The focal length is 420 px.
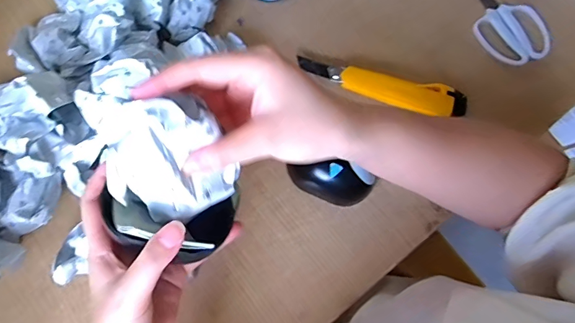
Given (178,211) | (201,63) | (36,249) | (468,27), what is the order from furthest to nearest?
(468,27)
(36,249)
(178,211)
(201,63)

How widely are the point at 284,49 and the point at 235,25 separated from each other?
0.218 ft

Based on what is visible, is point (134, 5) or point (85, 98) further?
point (134, 5)

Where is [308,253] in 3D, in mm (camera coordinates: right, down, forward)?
(19, 91, 440)

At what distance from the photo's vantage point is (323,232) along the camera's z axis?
44.6 centimetres

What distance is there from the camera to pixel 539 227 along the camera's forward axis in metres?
0.341

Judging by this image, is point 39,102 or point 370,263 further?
point 370,263

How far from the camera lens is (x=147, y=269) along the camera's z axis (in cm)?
25.4

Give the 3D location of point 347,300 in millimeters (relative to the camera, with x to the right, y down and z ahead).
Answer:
(56, 134, 434)

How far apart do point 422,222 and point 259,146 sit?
10.61 inches

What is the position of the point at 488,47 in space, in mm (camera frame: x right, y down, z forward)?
(237, -138, 534)

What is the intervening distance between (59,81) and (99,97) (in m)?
0.053

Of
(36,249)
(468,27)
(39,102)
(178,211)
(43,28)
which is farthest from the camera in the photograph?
(468,27)

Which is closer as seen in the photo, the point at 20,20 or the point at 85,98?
the point at 85,98

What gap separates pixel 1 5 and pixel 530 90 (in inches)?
25.52

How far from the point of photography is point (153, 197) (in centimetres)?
27.5

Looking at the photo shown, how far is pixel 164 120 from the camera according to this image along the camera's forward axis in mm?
249

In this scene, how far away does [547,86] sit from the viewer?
21.22 inches

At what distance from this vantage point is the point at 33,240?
0.402 m

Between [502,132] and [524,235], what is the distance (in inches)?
3.09

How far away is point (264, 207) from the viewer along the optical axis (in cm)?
44.3

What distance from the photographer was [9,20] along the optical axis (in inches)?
18.62

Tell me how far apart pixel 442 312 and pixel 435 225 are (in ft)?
0.540
